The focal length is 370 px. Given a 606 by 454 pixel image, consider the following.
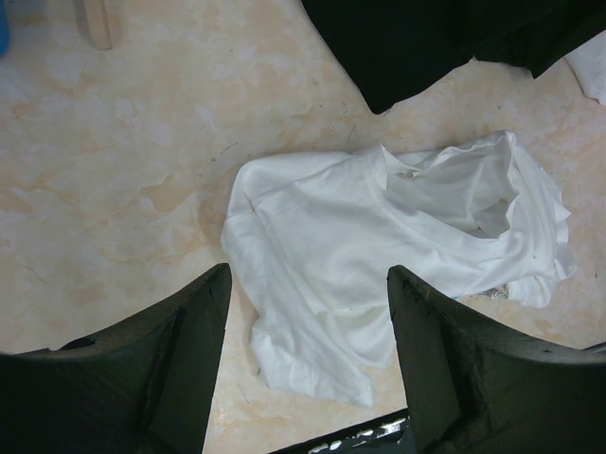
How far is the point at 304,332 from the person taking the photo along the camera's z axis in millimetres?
291

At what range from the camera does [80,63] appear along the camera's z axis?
11.87 inches

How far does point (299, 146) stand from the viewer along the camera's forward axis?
0.355m

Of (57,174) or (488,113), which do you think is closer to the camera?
(57,174)

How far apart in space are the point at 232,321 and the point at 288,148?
168 mm

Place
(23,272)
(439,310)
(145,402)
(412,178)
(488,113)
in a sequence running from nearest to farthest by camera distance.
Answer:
(145,402)
(439,310)
(23,272)
(412,178)
(488,113)

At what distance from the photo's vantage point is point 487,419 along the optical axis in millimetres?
67

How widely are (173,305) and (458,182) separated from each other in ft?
1.046

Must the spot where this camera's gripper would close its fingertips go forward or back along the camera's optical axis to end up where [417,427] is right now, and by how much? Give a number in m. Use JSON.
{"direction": "back", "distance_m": 0.038}

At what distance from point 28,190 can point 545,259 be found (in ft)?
1.450

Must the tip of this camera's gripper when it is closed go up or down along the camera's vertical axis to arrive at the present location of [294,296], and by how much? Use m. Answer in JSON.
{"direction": "down", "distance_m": 0.034}

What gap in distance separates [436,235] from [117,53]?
31.2 cm

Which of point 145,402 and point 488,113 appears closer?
point 145,402

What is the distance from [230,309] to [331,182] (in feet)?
0.473

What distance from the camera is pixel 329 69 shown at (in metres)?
0.367

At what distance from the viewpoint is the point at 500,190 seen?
355mm

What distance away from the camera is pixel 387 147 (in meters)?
0.384

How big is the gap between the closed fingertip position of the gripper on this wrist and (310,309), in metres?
0.147

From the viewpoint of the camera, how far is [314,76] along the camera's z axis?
0.363 meters

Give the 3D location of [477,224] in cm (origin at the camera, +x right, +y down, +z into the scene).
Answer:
(15.7, -0.3, 34.1)

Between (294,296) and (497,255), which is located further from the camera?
(497,255)

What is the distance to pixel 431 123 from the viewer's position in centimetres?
40.1

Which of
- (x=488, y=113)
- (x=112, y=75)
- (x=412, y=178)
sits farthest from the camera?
(x=488, y=113)

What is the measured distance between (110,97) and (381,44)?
0.853 ft

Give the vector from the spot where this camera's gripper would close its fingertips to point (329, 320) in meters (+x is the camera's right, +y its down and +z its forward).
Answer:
(0.016, 0.054, 0.143)

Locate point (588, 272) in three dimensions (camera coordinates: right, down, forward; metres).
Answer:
(0.356, 0.057, 0.464)

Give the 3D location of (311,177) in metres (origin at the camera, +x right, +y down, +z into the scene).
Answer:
(0.003, -0.042, 0.309)
